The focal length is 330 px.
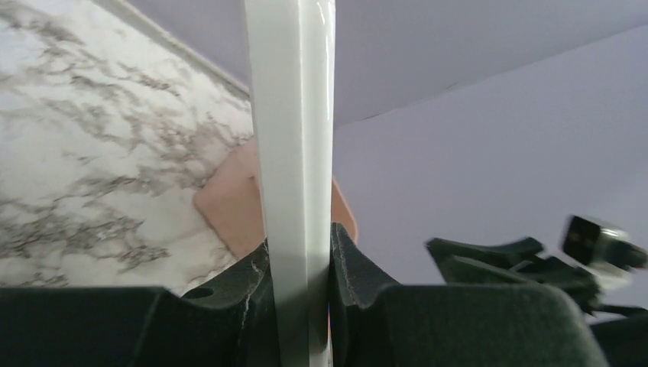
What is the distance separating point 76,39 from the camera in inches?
15.31

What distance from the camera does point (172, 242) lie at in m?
0.44

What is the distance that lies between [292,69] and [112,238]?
39.1 cm

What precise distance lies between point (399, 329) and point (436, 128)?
0.93m

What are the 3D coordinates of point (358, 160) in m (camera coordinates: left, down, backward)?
(-0.094, -0.079, -0.987)

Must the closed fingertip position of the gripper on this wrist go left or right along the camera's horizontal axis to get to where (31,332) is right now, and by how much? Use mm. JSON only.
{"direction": "left", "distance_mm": 21}

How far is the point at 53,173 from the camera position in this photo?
0.33m

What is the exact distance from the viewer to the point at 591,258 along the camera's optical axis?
301 mm

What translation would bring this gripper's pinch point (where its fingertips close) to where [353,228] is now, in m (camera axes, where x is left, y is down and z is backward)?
(-0.061, 0.067, -0.537)

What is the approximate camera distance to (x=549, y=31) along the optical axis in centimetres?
72.0

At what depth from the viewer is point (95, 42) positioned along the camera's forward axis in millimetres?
410

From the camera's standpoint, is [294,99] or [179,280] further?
[179,280]

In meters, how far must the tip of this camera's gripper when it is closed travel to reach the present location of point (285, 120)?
0.09

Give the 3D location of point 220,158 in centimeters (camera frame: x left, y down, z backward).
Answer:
(18.6, -5.0, -57.7)

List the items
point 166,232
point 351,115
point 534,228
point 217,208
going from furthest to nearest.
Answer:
1. point 351,115
2. point 534,228
3. point 217,208
4. point 166,232

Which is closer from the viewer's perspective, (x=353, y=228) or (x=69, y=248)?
(x=69, y=248)

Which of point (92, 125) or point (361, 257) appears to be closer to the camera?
point (361, 257)

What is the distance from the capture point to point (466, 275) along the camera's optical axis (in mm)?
272

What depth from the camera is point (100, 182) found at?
372mm

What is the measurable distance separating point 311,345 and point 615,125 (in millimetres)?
918

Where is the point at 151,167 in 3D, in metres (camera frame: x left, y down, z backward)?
(0.235, -0.026, -0.440)

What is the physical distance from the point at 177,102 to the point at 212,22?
15.0cm

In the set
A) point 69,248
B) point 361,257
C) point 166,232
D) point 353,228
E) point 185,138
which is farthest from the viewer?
point 353,228

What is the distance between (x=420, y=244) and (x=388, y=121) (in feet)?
1.18

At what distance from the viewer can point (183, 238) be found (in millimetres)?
461

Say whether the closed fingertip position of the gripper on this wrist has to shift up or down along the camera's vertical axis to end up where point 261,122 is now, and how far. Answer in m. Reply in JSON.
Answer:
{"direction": "up", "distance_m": 0.033}

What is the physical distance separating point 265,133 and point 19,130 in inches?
14.73
